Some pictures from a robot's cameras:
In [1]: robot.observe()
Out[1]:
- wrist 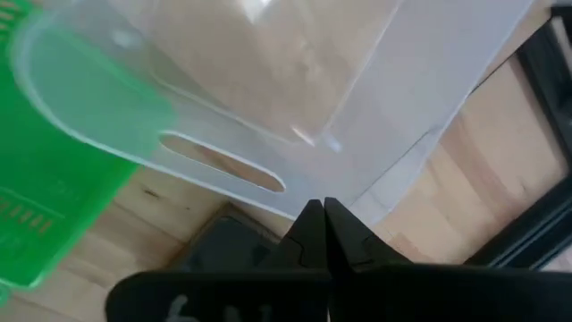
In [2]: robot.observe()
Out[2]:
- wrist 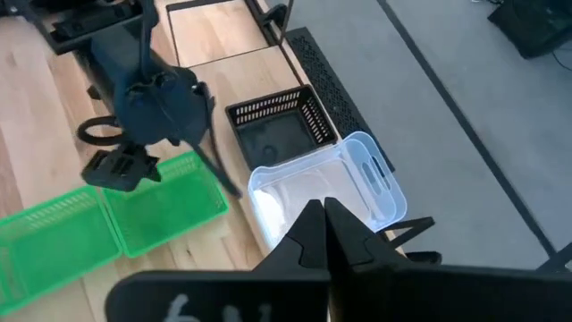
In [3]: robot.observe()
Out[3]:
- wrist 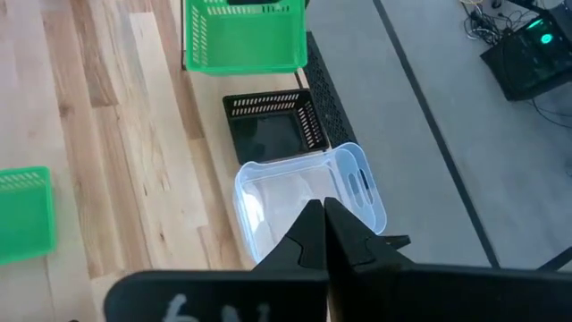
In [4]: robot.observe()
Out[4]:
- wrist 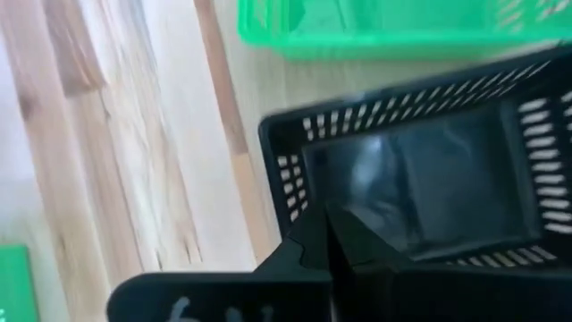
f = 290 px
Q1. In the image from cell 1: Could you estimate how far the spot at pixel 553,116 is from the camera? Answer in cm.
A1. 27.5 centimetres

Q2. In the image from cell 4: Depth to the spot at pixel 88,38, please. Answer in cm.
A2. 24.7 centimetres

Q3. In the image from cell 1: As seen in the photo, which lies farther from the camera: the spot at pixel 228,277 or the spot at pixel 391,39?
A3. the spot at pixel 391,39

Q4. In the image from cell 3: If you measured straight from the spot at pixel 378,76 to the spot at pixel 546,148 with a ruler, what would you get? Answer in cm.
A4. 157.1 centimetres

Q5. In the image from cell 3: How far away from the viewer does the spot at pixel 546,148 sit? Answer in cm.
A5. 227.0 centimetres

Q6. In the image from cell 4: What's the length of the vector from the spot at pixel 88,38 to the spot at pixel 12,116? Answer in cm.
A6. 10.0 centimetres

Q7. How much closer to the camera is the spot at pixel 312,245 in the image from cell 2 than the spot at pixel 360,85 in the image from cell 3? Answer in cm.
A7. 174.8 centimetres

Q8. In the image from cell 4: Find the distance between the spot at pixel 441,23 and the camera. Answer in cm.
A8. 18.4 centimetres

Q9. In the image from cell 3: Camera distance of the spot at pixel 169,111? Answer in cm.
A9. 51.0 centimetres

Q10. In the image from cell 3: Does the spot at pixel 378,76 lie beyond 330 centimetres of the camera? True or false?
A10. false

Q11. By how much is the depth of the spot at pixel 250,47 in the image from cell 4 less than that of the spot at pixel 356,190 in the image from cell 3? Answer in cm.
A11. 27.8 centimetres

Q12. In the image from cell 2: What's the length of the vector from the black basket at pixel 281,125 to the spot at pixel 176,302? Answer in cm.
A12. 50.1 centimetres

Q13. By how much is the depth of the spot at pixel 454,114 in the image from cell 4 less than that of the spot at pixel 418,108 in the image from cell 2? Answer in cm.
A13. 159.6 centimetres

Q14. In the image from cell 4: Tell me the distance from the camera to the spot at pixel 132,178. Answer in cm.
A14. 24.5 centimetres

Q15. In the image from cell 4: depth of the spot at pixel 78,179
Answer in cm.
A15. 25.0 centimetres

